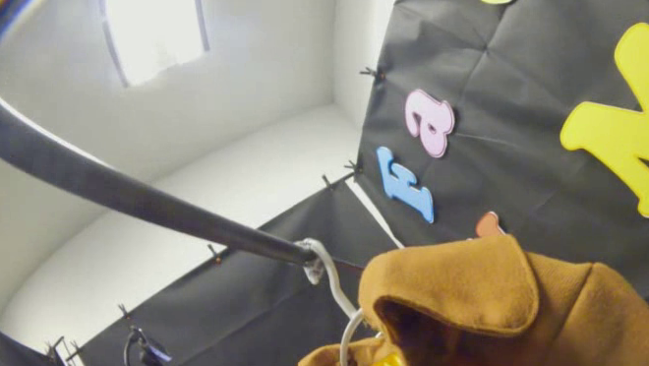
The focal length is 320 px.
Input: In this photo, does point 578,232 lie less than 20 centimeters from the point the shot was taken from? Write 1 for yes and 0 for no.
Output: 0
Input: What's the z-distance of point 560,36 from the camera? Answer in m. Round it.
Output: 0.43 meters
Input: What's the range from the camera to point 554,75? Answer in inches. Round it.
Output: 19 inches
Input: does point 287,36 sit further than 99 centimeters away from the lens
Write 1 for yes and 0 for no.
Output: 1
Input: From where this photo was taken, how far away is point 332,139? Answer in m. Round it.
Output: 2.39 meters
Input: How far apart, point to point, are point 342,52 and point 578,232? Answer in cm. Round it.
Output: 202 centimeters
